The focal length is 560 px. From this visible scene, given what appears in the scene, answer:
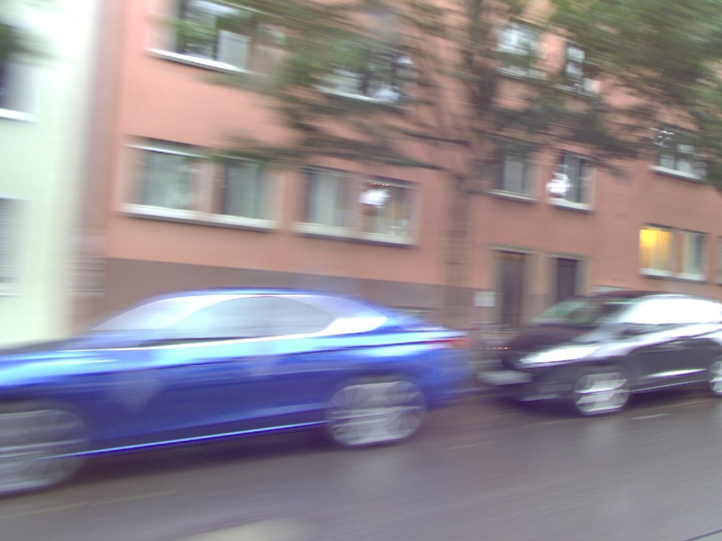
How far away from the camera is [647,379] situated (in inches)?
261

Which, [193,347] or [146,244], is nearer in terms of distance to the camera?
[193,347]

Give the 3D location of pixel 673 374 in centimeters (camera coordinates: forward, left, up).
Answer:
(683, -405, -130)

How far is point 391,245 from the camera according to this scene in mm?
12361

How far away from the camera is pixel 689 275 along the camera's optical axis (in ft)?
50.7

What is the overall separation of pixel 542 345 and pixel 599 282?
903 cm

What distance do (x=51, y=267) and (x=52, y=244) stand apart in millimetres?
387

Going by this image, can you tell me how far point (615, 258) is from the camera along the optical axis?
14.6 meters

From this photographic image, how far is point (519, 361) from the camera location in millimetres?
6653

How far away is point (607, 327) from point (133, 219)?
838 centimetres

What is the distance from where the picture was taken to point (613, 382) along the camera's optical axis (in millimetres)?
6500

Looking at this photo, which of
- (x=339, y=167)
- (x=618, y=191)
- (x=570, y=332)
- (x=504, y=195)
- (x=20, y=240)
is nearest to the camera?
(x=570, y=332)

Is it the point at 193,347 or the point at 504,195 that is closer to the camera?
the point at 193,347

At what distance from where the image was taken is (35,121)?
1007 centimetres

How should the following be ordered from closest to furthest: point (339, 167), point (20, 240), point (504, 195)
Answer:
point (20, 240) < point (339, 167) < point (504, 195)

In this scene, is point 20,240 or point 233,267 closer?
point 20,240

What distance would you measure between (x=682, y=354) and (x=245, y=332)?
5577 mm

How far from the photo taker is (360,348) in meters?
5.16

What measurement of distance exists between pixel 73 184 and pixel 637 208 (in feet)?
44.5

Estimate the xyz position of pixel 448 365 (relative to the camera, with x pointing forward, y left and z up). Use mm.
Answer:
(5597, -901, -927)

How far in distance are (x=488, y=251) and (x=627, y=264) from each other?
4615 mm

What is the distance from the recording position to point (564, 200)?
14.2 metres

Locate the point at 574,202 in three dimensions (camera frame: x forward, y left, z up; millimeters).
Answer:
(14367, -5712, 1748)
